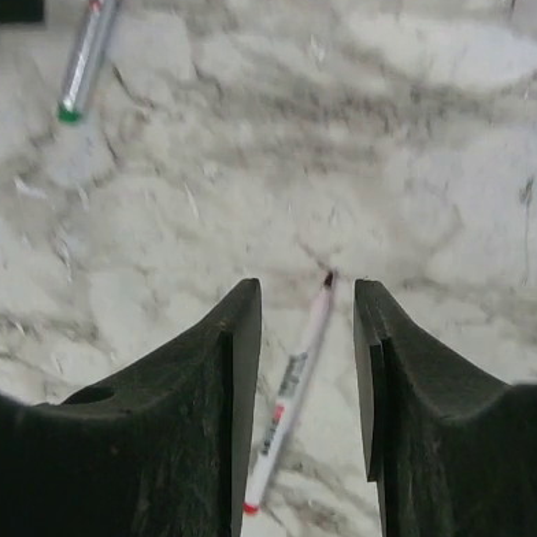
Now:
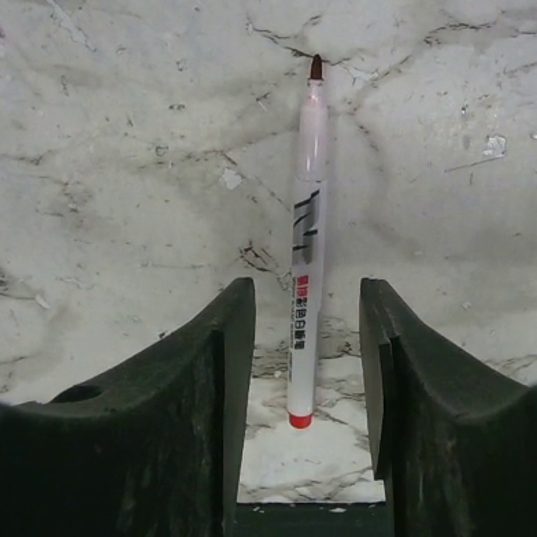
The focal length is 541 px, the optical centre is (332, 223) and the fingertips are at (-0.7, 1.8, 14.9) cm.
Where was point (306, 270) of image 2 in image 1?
[284, 403]
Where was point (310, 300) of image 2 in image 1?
[280, 424]
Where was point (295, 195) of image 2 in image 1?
[293, 351]
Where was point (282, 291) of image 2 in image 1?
[267, 409]
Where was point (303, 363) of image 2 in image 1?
[263, 466]
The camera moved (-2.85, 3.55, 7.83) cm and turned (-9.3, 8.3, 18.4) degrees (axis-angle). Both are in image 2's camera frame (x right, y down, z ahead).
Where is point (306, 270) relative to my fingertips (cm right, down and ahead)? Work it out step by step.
In image 1: (284, 403)
Lens distortion: small
Without the rotation = (284, 403) rotated by (9.3, -8.3, -18.4) degrees = (253, 331)
Parallax in y = 331 - 270 = 61 px
Pixels from centre = 331 - 223 = 108 px
Depth = (focal length * move down - pixels from centre * move ahead) / parallax = (541 * 3.55 - 108 * 7.83) / 61 = (1920.55 - 845.64) / 61 = 1074.91 / 61 = 17.6 cm
Right of the camera = (x - centre x) * depth / focal length = (306 - 332) * 17.6 / 541 = -0.8 cm
Down from the camera = (y - centre y) * depth / focal length = (270 - 223) * 17.6 / 541 = 1.5 cm
Offset = (right, down, depth) - fingertips = (-0.8, 1.5, 17.6) - (-0.7, 1.8, 14.9) = (-0.1, -0.3, 2.7) cm
Would closing now pinch that exact spot? no
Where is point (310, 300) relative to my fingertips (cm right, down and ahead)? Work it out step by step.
In image 1: (280, 424)
Lens distortion: small
Without the rotation = (280, 424) rotated by (9.3, -8.3, -18.4) degrees = (256, 351)
Parallax in x = 256 - 310 = -54 px
Pixels from centre = 256 - 332 = -76 px
Depth = (focal length * move right - pixels from centre * move ahead) / parallax = (541 * (-2.85) - (-76) * 7.83) / (-54) = (-1541.85 - (-595.08)) / (-54) = -946.77 / (-54) = 17.5 cm
Right of the camera = (x - centre x) * depth / focal length = (310 - 332) * 17.5 / 541 = -0.7 cm
Down from the camera = (y - centre y) * depth / focal length = (300 - 223) * 17.5 / 541 = 2.5 cm
Offset = (right, down, depth) - fingertips = (-0.7, 2.5, 17.5) - (-0.7, 1.8, 14.9) = (0.0, 0.7, 2.6) cm
Would closing now pinch that exact spot? no
